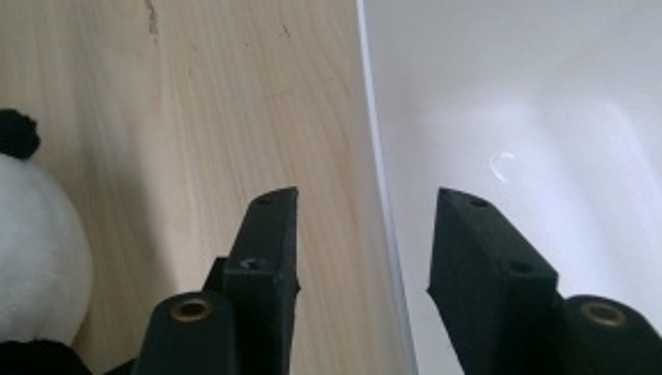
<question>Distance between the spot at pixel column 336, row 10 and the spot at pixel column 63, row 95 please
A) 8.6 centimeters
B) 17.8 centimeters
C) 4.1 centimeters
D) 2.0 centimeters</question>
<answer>B)</answer>
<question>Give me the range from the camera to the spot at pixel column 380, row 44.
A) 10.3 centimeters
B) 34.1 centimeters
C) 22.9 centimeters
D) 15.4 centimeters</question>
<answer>C)</answer>
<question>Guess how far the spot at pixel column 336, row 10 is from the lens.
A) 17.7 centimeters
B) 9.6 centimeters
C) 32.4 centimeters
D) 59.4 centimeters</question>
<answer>C)</answer>
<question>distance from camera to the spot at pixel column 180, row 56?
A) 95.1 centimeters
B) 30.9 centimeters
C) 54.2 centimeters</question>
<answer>B)</answer>
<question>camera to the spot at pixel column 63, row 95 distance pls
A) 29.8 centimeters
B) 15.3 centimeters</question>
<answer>A)</answer>
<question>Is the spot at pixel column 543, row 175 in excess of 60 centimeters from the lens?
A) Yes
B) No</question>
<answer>B)</answer>
